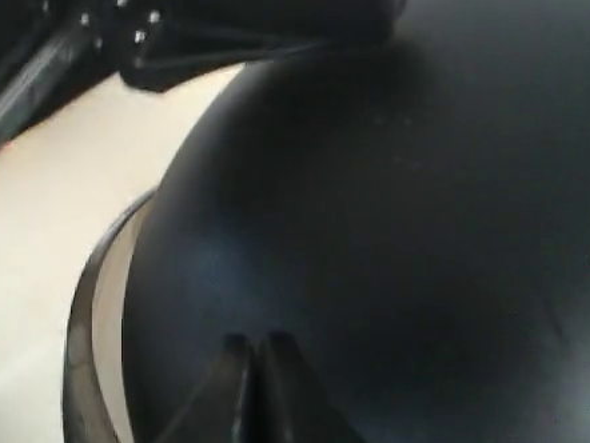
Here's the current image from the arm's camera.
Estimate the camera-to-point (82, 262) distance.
27.2 inches
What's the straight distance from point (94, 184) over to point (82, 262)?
4.6 inches
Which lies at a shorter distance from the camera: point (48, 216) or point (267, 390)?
Point (267, 390)
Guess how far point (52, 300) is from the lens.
26.1 inches
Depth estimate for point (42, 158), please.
32.3 inches
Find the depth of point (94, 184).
30.3 inches
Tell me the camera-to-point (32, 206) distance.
30.1 inches
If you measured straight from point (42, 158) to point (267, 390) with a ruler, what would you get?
31.4 inches
